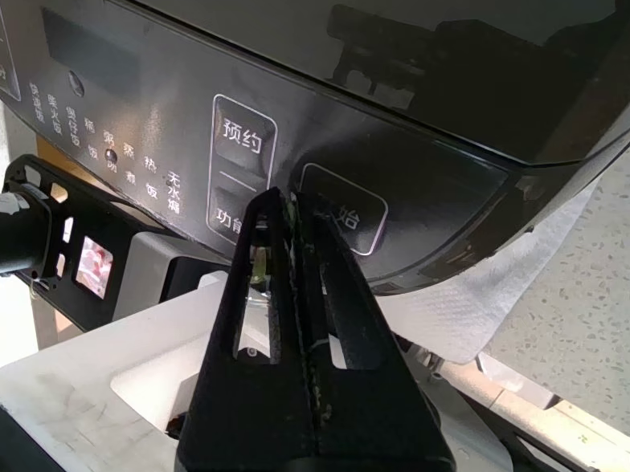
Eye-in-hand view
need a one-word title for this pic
Appliance

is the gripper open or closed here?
The gripper is closed, with its two black fingers together.

Can you measure the spot at (416, 111) to the cooker located at (141, 62), in cm? A rough figure will do. Answer in JSON.
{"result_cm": 8}

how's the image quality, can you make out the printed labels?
It's a bit soft, but the larger panel labels are still readable.

Is the spot at (525, 172) more remote from the camera than the cooker located at (141, 62)? Answer in JSON.
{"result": false}

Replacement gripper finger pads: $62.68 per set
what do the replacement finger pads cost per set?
They cost $62.68 per set.

What's the length of the vector from the spot at (91, 468) to the spot at (587, 209), in cm? A rough figure will do. Answer in JSON.
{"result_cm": 29}

